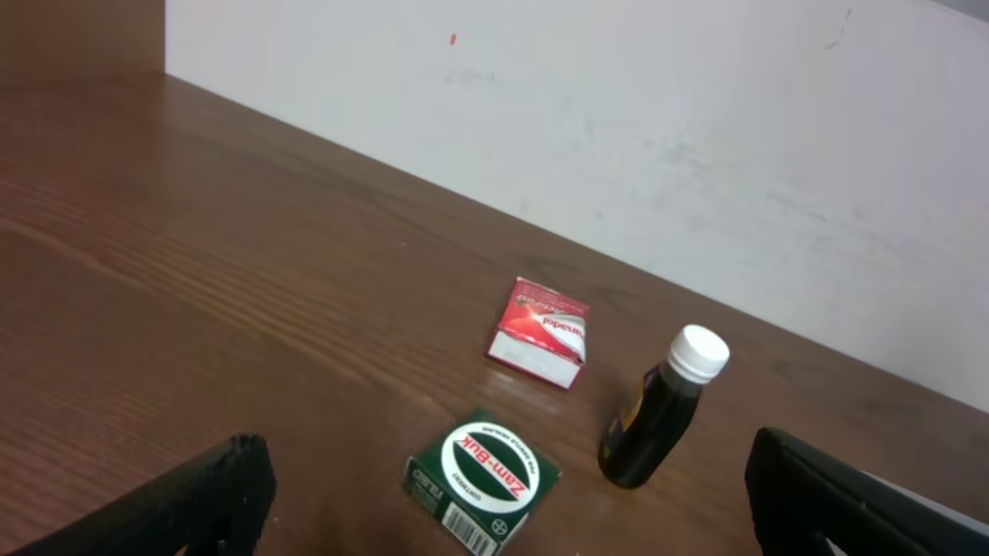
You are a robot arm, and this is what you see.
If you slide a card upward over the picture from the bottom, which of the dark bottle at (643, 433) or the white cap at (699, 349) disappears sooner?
The dark bottle
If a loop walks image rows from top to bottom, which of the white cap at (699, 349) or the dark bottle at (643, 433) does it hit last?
The dark bottle
